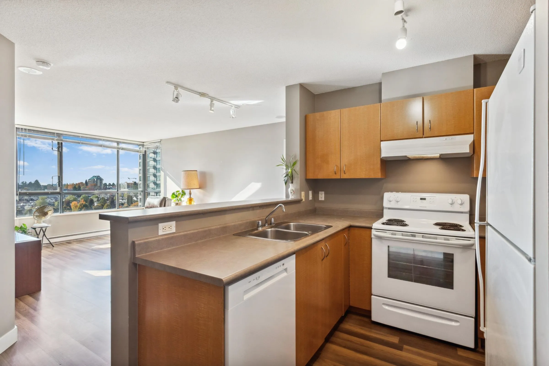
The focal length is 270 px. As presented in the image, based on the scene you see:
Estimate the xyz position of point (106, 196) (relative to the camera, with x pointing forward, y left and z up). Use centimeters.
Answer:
(659, 416, -33)

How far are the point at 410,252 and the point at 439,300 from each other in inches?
16.1

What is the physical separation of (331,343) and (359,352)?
0.72ft

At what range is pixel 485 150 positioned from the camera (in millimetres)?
1562

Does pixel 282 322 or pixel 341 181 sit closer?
pixel 282 322

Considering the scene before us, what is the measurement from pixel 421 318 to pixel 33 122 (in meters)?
6.62

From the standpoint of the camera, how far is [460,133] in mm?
2348

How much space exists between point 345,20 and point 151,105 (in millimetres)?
3159

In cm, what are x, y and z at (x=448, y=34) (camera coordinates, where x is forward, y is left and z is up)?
(213, -139, 119)

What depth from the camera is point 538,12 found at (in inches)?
30.0

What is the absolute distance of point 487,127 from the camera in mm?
1502

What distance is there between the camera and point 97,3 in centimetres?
175

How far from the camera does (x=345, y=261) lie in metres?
2.51

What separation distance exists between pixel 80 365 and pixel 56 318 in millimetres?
937

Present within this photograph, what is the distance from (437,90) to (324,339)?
2504 millimetres

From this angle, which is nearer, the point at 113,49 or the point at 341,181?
the point at 113,49

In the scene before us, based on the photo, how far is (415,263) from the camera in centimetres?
223

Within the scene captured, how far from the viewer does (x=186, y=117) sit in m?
4.82

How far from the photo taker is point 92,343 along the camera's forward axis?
2.14 m

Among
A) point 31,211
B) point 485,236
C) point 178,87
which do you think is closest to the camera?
point 485,236

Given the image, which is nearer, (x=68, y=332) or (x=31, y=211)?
(x=68, y=332)

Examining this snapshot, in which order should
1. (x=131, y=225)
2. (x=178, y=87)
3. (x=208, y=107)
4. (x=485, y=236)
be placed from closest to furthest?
(x=131, y=225) < (x=485, y=236) < (x=178, y=87) < (x=208, y=107)

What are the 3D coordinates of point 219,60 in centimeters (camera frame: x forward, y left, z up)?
(259, 54, 119)
